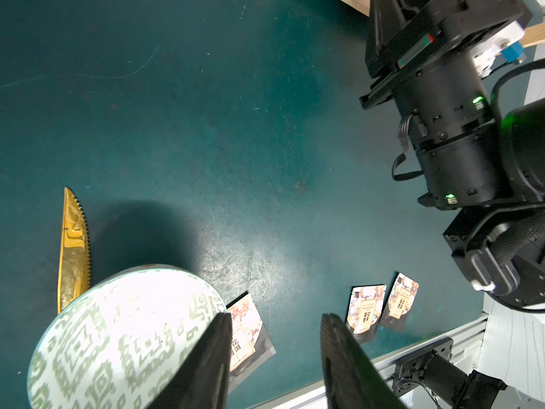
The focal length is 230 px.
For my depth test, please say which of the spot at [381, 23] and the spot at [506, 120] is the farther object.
spot at [381, 23]
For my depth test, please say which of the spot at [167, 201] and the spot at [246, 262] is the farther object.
spot at [246, 262]
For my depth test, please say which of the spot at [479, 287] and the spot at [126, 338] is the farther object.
spot at [126, 338]
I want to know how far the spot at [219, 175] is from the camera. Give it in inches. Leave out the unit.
8.8
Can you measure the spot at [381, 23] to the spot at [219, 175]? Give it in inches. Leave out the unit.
7.2
